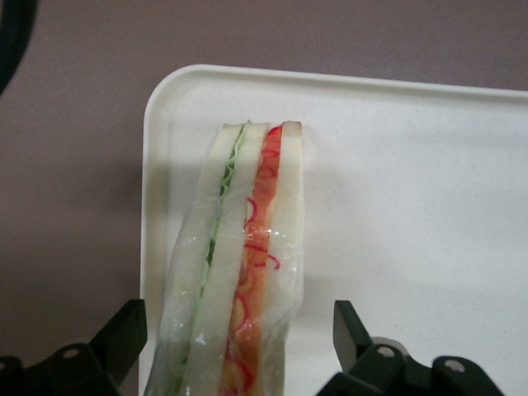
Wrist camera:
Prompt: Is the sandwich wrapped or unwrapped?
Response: Wrapped in clear plastic

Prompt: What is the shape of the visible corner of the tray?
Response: Rounded

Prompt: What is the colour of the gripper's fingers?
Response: Black

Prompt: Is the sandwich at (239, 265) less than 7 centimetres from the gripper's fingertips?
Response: yes

